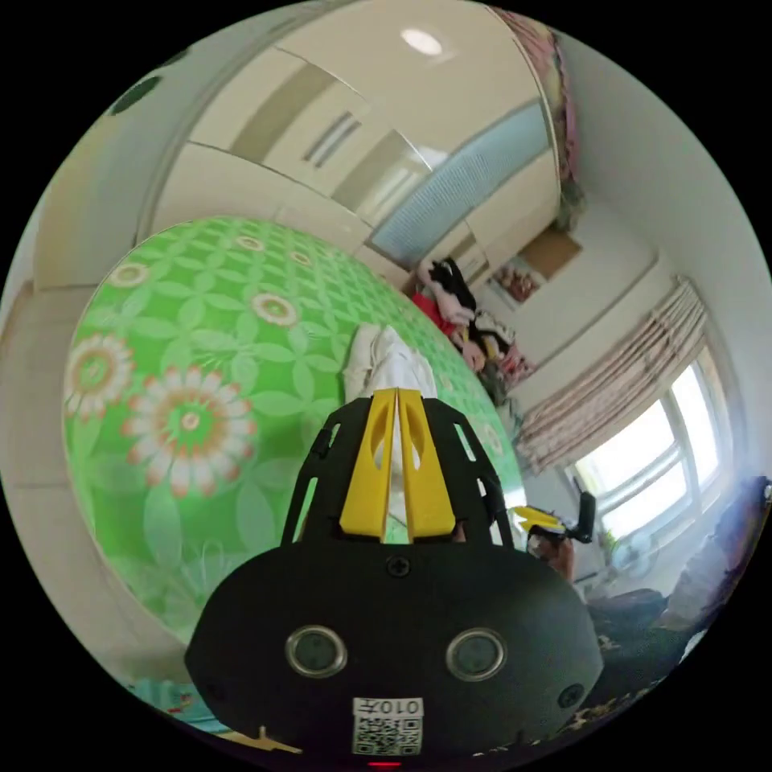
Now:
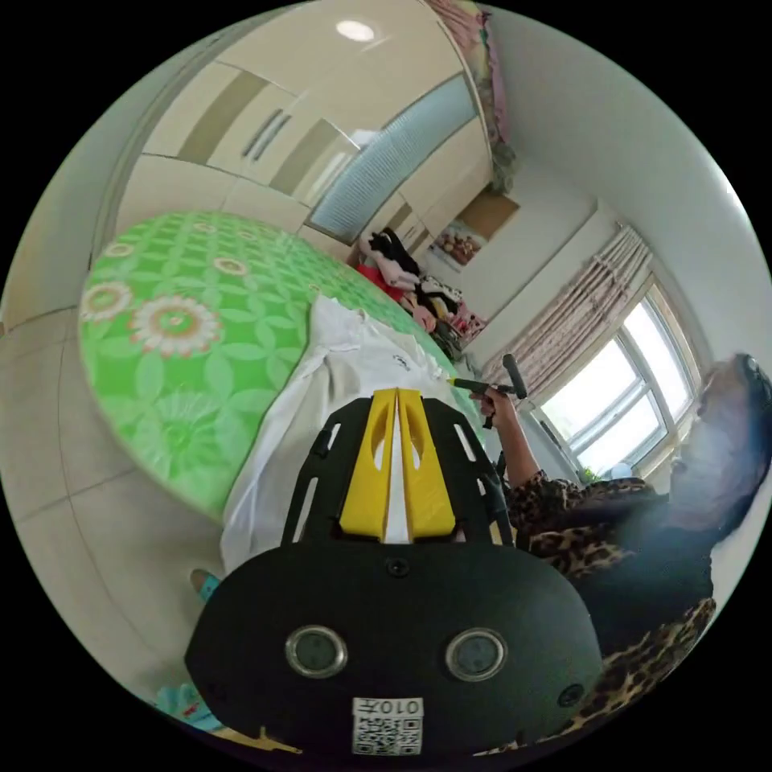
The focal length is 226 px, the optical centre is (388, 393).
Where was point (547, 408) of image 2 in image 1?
[581, 465]
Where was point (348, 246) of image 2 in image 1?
[406, 272]
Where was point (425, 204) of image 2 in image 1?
[489, 236]
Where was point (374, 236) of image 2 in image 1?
[434, 265]
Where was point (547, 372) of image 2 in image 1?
[590, 430]
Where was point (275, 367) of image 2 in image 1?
hidden
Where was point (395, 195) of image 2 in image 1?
[461, 223]
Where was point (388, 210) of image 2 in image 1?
[453, 239]
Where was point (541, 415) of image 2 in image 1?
[574, 472]
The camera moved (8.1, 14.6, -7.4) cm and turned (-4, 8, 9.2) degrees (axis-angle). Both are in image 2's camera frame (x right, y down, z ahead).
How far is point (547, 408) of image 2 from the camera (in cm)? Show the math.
Match in image 1: (581, 465)
Lens distortion: too large to triangulate
Depth ≈ 236.9 cm
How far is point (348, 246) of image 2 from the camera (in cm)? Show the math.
Match in image 1: (406, 272)
Lens distortion: too large to triangulate
Depth ≈ 144.7 cm
